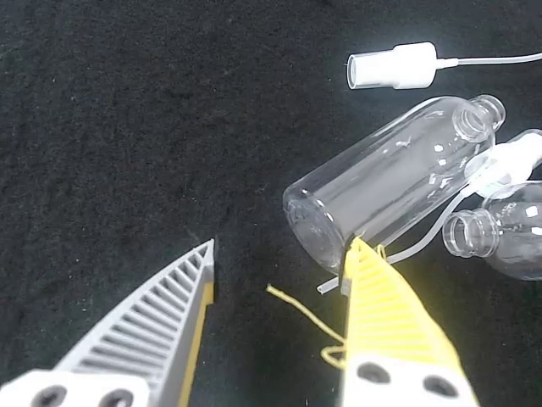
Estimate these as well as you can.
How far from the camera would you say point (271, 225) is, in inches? I'd say 6.9 inches.
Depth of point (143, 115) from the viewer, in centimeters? Somewhere near 19.4 centimeters.
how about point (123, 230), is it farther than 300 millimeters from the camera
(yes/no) No
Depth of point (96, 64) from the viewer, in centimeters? About 20.5 centimeters.
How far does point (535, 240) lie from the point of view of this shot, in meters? 0.146 meters.
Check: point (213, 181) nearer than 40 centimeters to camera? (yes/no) Yes
